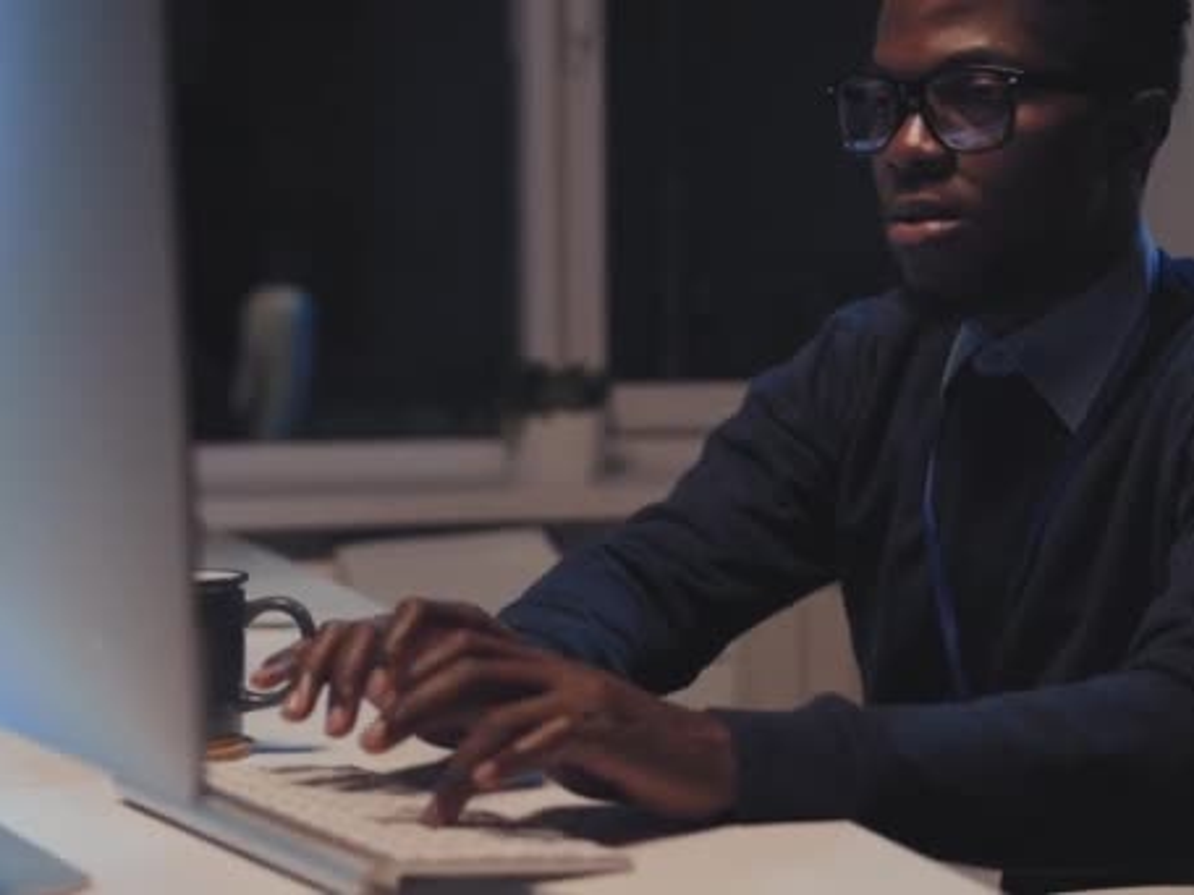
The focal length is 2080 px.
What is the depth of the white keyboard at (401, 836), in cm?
87.5
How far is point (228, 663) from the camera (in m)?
1.113
